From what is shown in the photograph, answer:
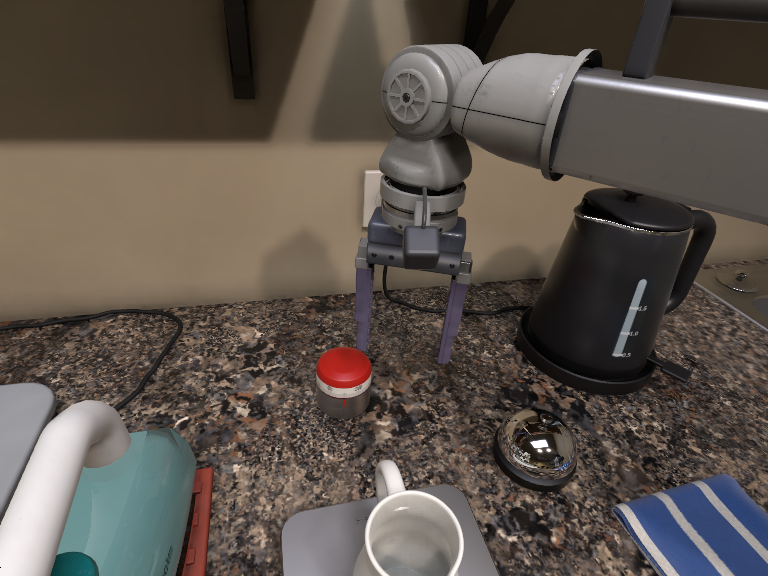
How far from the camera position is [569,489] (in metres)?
0.45

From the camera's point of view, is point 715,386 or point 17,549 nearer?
point 17,549

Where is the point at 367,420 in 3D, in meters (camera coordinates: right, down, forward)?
(-0.019, 0.149, 0.505)

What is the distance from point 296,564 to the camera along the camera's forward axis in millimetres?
356

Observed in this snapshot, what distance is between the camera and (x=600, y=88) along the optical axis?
0.785 feet

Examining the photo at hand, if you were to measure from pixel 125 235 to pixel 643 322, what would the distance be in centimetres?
65.4

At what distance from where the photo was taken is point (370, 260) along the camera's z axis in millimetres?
389

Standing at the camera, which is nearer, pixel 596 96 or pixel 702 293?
pixel 596 96

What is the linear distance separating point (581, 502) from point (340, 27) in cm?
57.1

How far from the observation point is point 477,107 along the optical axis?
0.915ft

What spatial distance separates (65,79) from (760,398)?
90.9cm

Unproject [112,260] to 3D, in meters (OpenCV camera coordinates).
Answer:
(-0.364, -0.037, 0.601)

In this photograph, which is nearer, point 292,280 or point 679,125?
point 679,125

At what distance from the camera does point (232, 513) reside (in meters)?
0.41

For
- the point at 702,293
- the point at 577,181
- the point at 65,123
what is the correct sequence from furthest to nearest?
the point at 702,293
the point at 577,181
the point at 65,123

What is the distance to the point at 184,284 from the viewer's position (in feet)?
2.12

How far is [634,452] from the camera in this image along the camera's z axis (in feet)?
1.61

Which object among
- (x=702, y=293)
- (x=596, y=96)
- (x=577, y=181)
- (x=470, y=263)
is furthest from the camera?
(x=702, y=293)

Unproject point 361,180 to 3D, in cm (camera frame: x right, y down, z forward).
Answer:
(-3.1, -15.0, 62.5)

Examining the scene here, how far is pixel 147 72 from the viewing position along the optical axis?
0.50 meters

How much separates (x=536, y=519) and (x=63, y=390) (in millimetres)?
528

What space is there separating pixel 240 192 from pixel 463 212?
12.92 inches

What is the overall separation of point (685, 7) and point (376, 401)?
1.446 ft
